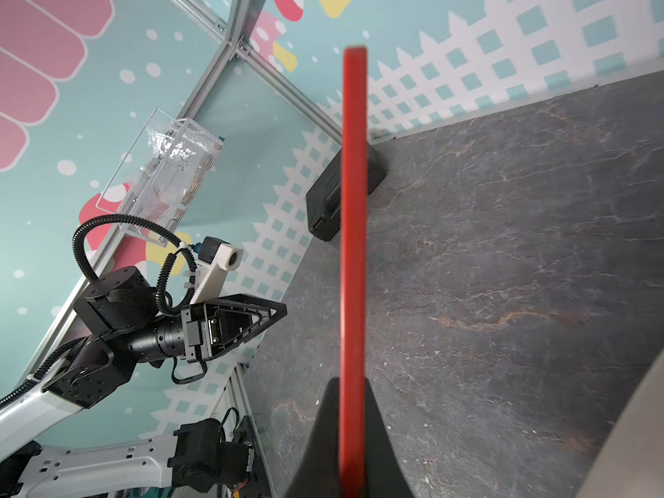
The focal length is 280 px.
Q1. Tell me how far it is between the point at (125, 62) and the tablet at (354, 216).
A) 47 centimetres
B) 85 centimetres
A1. B

Q2. Tell me how far it is between the point at (500, 284) and the point at (430, 42).
A) 25 centimetres
B) 39 centimetres
A2. B

Q3. Tell me how far it is between the point at (286, 192) and the point at (517, 18).
A) 65 centimetres
B) 142 centimetres
A3. A

Q4. Tell me how far it is between the point at (534, 59) and the point at (152, 423).
A) 111 centimetres
B) 68 centimetres
A4. A

